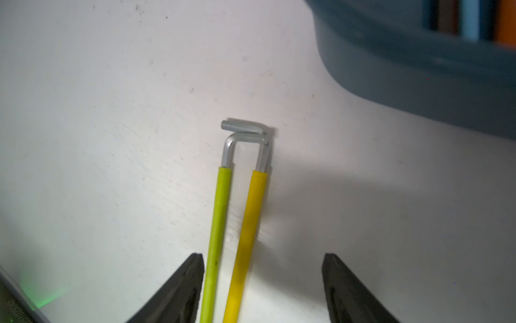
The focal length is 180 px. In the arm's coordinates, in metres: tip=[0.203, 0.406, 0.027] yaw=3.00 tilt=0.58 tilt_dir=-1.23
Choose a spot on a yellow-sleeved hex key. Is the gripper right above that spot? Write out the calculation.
Yellow-sleeved hex key: pixel (253, 135)
Where the gripper would land: (269, 247)
Offset right in the picture ≈ -0.010 m
Offset up in the picture ≈ 0.067 m
Picture right, in the arm's axes = (cos(yaw), sin(yaw)) = (cos(3.00), sin(3.00)) = (-0.990, 0.141)
Picture up, in the arm's axes = (-sin(yaw), cos(yaw)) = (-0.141, -0.990)
Move = offset right × picture right + offset up × picture up = -0.010 × (-0.990, 0.141) + 0.067 × (-0.141, -0.990) = (0.000, -0.068) m
Goal = tip + move = (0.203, 0.406) + (0.000, -0.068) = (0.203, 0.338) m
Distance to move = √(0.000² + (-0.068)²) = 0.068 m
Lined up (within 0.02 m)? 0.068 ≥ 0.02, so no
